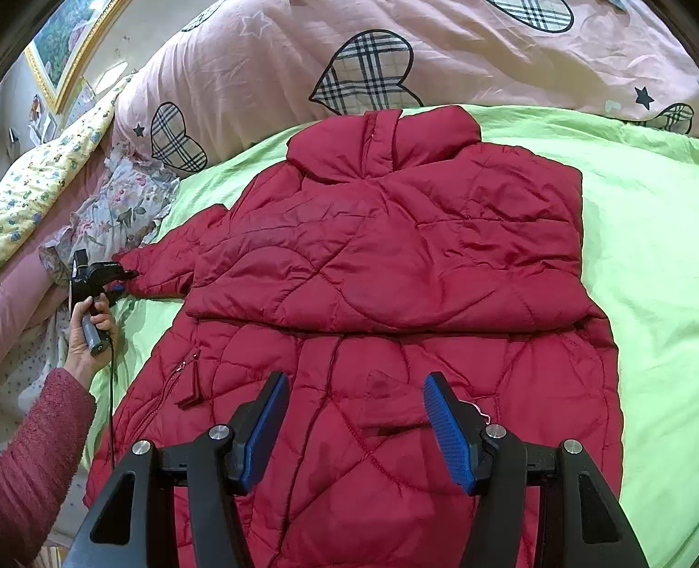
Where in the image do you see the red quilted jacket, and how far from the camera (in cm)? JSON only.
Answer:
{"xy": [385, 245], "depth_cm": 22.7}

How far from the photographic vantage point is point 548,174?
0.186m

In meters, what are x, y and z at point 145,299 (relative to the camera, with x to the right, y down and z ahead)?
(-0.395, 0.024, 0.445)

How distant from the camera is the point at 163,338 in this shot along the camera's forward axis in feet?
1.006

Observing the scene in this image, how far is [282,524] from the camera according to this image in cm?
14.6

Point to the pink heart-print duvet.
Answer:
(302, 57)

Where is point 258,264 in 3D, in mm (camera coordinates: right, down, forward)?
(-90, -20, 271)

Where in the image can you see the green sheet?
[647, 264]

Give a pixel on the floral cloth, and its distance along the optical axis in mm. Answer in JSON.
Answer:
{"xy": [118, 208], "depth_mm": 522}

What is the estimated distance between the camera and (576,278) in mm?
165

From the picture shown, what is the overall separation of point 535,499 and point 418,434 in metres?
0.085

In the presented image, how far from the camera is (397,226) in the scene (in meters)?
0.239

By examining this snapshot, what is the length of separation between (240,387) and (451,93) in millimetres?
481

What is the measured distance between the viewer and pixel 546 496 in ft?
0.160

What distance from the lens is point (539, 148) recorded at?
0.942 feet

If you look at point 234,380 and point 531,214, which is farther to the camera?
point 234,380

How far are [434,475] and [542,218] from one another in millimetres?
201

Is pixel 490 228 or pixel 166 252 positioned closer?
pixel 490 228

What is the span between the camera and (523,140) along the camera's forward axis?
11.98 inches

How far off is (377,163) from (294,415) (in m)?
0.296

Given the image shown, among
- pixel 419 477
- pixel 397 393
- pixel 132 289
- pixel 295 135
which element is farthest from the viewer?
pixel 132 289
